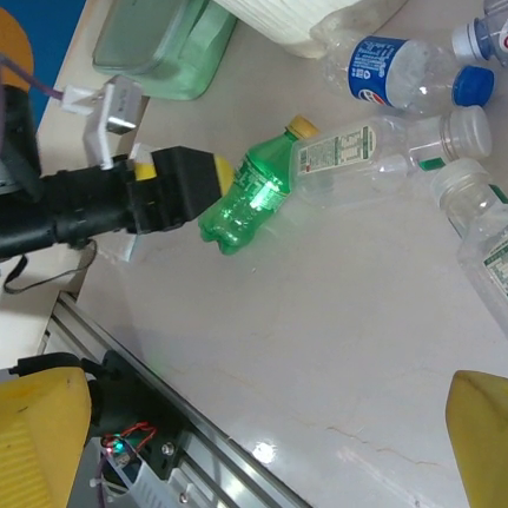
For an observer opposite the camera and looking at it, does the yellow cap located at (x=299, y=125) appear to the right of the blue-capped bottle located at (x=411, y=76)?
Answer:
yes
Is the pixel column number of the blue-capped bottle located at (x=411, y=76) higher than that of the image's centre column?
Answer:
yes
